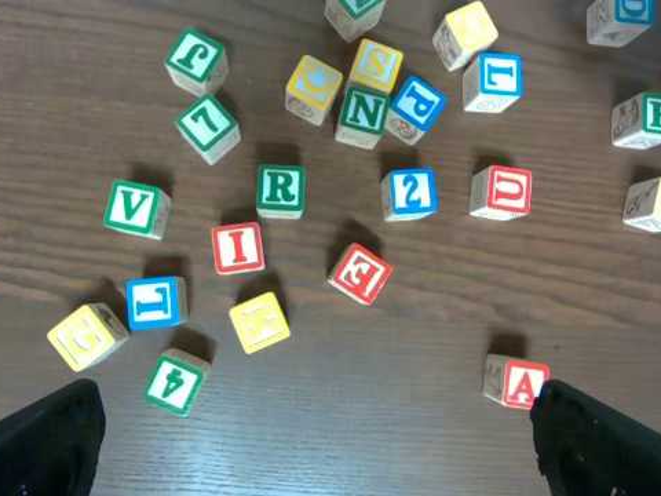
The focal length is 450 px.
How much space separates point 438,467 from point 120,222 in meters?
0.269

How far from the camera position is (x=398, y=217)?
30.3 centimetres

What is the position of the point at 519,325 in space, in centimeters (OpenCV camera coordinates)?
(13.7, 5.6, 32.8)

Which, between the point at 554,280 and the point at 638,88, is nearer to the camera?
the point at 554,280

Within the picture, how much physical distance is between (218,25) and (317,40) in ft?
0.240

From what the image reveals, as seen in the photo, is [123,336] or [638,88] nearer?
[123,336]

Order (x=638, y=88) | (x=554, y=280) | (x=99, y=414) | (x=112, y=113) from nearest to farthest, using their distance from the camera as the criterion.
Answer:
(x=99, y=414) → (x=112, y=113) → (x=554, y=280) → (x=638, y=88)

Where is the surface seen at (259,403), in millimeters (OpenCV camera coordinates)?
(-48, 105, 302)

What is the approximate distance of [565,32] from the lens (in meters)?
0.354

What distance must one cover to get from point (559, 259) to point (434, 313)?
104 millimetres

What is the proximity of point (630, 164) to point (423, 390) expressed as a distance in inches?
9.26

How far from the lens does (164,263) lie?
30.3 cm

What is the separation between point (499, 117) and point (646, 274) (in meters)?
0.162

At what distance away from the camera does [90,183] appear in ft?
0.990

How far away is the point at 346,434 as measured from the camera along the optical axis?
0.307 meters

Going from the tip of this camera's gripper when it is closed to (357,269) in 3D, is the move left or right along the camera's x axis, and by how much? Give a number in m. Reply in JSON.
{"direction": "right", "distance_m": 0.021}

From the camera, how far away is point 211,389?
0.299m

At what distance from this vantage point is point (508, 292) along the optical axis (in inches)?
12.96

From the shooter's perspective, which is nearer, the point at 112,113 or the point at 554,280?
the point at 112,113

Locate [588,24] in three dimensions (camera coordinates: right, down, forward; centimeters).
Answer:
(20.1, -17.4, 35.3)

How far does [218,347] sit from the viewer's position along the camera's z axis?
30.2 cm

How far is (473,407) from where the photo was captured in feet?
1.046

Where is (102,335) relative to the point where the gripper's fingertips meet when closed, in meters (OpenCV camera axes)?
(-0.134, 0.019, 0.170)

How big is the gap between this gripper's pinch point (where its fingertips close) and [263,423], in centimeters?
22.7

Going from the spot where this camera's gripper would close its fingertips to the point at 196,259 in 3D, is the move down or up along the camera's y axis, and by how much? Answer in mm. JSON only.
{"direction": "up", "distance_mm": 26}

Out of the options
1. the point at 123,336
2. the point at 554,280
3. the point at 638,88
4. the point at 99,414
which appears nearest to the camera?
the point at 99,414

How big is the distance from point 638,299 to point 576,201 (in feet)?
0.283
